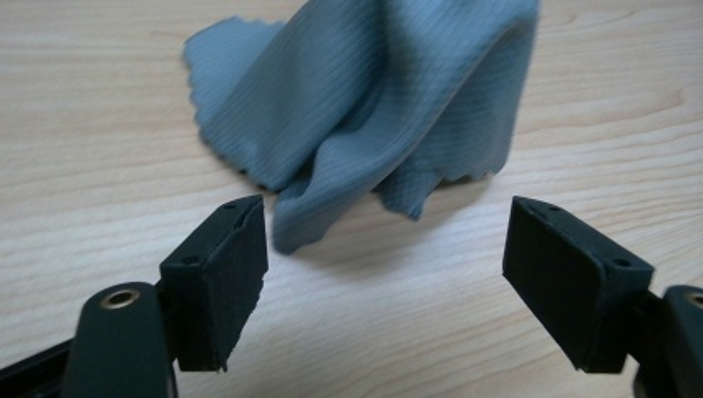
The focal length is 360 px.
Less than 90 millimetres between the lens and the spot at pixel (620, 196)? No
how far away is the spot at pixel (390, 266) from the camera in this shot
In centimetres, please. 14.0 centimetres
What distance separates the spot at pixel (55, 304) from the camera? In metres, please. 0.115 metres
